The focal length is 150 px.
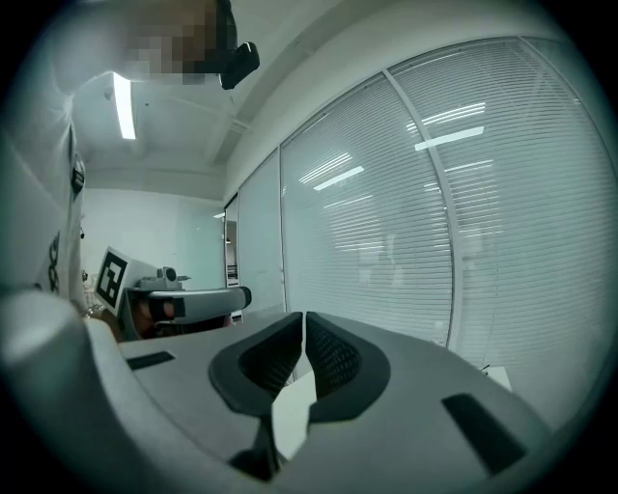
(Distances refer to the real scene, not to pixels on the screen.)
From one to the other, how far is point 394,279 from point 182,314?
0.702 m

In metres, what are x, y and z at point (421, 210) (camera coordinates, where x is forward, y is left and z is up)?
(0.510, -0.463, 0.142)

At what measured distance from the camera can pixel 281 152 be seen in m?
1.176

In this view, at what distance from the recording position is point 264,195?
134.1cm

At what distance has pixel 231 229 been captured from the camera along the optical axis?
2.426 m

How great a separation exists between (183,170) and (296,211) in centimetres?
266.1

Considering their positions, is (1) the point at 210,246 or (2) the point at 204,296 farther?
(1) the point at 210,246

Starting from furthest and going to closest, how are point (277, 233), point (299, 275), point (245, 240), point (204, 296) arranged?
point (245, 240), point (277, 233), point (299, 275), point (204, 296)

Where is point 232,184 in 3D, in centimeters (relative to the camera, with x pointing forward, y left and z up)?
(208.0, 123.6, 96.4)

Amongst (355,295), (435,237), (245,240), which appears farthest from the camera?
(245,240)

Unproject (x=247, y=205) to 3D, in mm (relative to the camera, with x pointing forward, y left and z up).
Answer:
(1606, 726, 469)

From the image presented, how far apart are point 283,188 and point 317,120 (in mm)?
599

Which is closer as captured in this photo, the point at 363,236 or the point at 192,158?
the point at 363,236

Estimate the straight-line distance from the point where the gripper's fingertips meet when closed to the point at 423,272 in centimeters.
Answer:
62.2

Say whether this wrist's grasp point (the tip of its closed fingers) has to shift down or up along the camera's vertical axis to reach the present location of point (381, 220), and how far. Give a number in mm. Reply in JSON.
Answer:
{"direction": "up", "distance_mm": 167}

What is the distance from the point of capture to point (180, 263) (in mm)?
1901

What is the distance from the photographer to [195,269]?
6.780 feet

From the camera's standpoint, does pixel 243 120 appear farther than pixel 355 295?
Yes

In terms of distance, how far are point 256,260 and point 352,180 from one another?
1.147m

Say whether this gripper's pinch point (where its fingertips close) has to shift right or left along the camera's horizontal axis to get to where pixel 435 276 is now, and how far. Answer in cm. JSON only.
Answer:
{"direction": "right", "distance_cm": 50.9}

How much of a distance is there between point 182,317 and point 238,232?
1.877 metres

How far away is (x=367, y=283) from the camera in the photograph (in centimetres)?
67.5

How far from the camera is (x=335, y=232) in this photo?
0.803 meters

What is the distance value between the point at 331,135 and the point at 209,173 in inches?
103.69

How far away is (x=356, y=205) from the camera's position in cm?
71.8

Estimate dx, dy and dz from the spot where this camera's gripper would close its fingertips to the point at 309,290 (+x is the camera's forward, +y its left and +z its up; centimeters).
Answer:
(82.4, -0.6, -24.9)

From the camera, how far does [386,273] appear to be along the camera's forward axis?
61.4 centimetres
